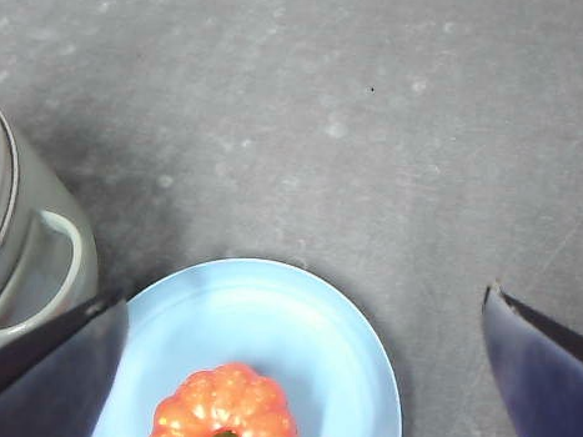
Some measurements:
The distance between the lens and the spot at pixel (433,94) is 47.7 cm.
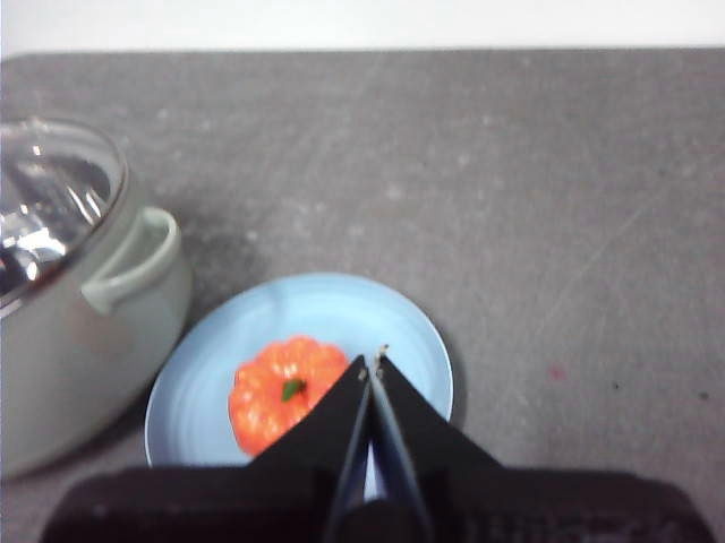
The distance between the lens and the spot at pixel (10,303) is 25.7 cm.
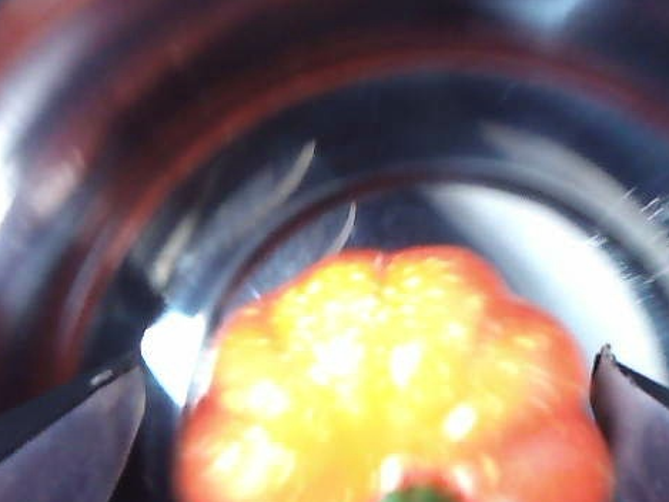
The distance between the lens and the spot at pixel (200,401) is 11.1 cm.
